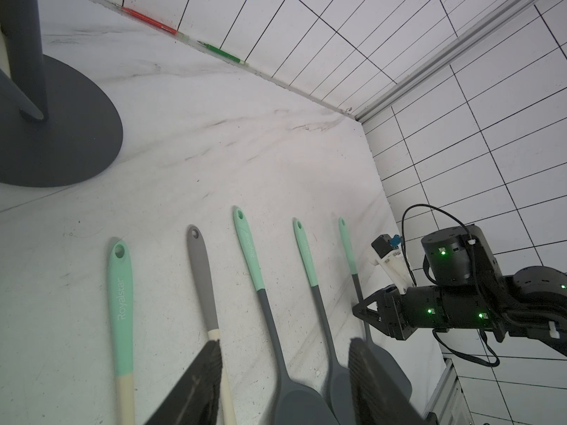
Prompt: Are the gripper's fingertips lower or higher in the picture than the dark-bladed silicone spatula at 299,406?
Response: higher

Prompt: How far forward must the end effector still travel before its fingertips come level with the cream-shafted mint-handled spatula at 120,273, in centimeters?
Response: about 11 cm

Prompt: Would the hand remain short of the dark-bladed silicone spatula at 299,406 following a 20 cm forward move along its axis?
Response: no

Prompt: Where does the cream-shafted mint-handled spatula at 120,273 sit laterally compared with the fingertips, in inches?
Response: 6 in to the left

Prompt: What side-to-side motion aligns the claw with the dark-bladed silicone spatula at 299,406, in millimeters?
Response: 22 mm to the right

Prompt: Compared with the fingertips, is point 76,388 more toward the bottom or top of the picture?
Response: bottom

